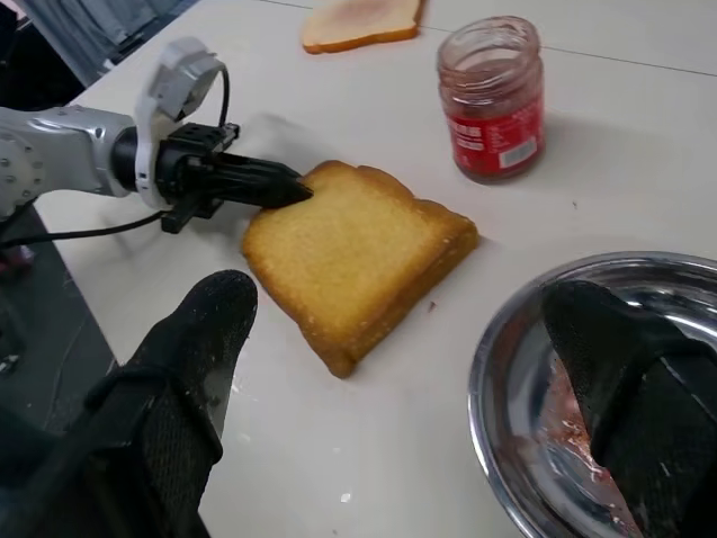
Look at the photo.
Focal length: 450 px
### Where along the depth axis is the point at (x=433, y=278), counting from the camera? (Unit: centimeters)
25.4 cm

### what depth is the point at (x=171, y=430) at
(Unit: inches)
2.6 in

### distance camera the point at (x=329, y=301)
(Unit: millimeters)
253 mm

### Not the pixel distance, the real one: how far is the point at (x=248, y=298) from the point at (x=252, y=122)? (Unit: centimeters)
36.8 cm

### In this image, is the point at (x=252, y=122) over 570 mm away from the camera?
no

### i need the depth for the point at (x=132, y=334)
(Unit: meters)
0.319 m

